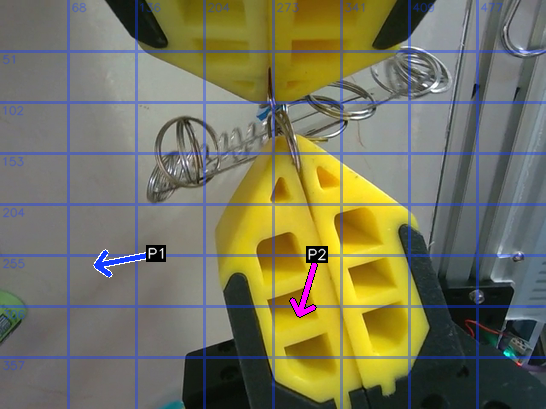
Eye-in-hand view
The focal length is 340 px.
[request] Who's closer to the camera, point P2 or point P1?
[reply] point P2
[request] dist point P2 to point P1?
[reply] 0.310 m
